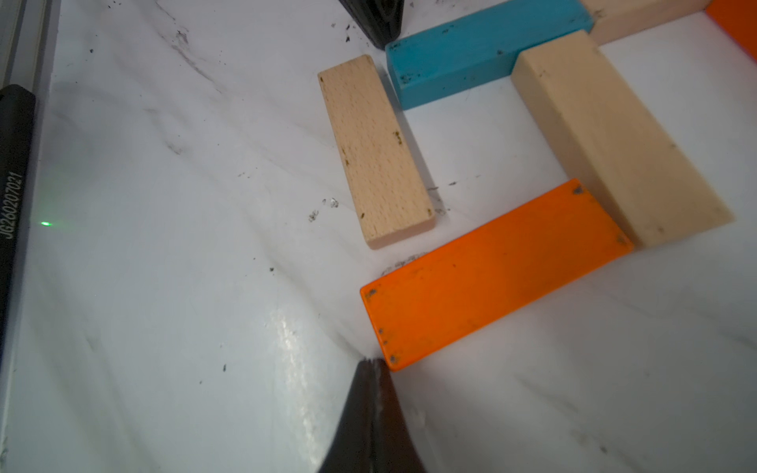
**Which one is farther, camera-wise: the orange block at (558, 237) or the teal bar at (463, 53)? Reply in plain English.**
My answer is the teal bar.

**What is the longest dimension of the orange block at (558, 237)? Reply in plain English.**
About 3.5 inches.

**Not the pixel distance, the real one: how far is the teal bar at (463, 53) from the orange block at (558, 237)? Reply in plain English.**
Just about 3.4 inches.

